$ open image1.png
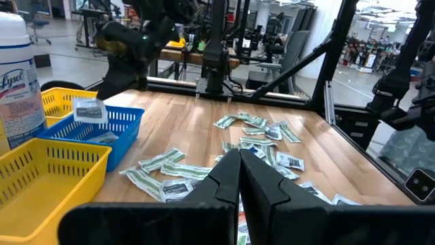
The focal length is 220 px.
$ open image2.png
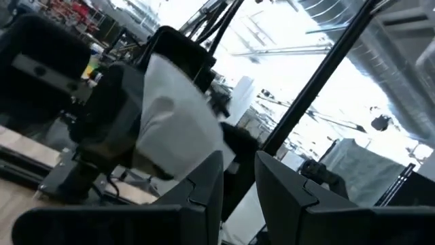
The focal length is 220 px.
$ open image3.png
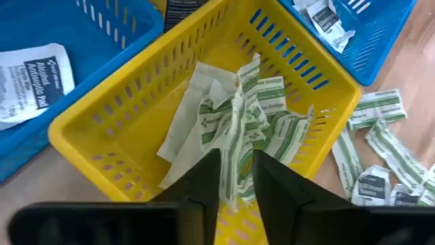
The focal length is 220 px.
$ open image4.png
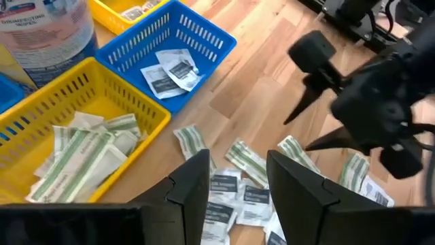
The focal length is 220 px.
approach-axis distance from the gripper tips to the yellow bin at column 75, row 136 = 102 millimetres
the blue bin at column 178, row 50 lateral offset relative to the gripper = left 73 millimetres
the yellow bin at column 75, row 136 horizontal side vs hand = left
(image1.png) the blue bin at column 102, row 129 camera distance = 454 millimetres
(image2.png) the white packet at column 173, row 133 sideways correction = left 29 millimetres
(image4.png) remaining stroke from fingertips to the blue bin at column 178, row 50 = 258 millimetres
